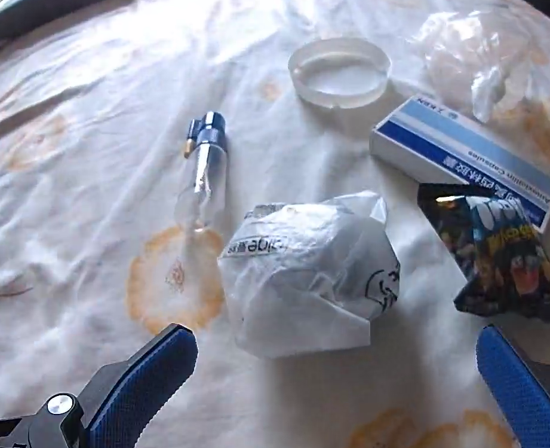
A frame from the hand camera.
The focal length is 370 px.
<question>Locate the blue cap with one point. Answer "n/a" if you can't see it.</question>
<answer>(212, 125)</answer>
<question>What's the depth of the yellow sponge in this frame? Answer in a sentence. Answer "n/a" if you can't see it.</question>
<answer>n/a</answer>
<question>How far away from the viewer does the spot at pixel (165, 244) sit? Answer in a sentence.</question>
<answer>From the viewpoint of this photo, the spot at pixel (165, 244) is 227 millimeters away.</answer>
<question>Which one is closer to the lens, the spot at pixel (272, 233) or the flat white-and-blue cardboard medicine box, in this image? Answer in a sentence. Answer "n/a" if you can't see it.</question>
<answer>When the spot at pixel (272, 233) and the flat white-and-blue cardboard medicine box are compared by distance to the camera, the closer is the spot at pixel (272, 233).</answer>
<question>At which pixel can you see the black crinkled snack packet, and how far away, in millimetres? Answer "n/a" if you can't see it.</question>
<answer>(504, 258), 163 millimeters</answer>
